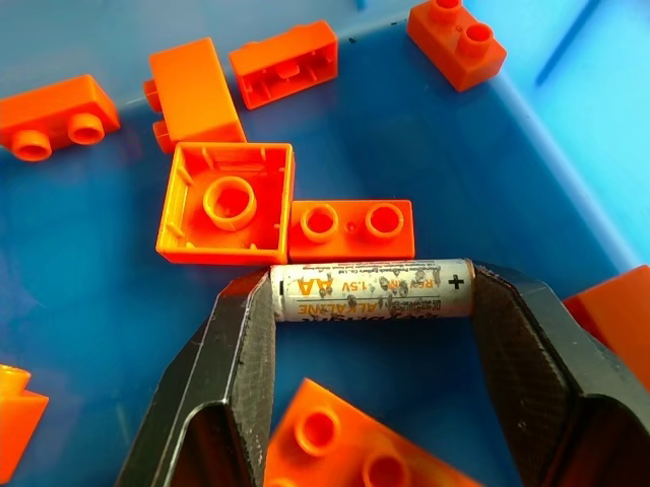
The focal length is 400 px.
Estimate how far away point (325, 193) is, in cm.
11.5
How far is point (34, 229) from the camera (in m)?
0.11
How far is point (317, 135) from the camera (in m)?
0.12
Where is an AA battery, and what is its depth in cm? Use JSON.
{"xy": [374, 290], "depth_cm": 9.5}
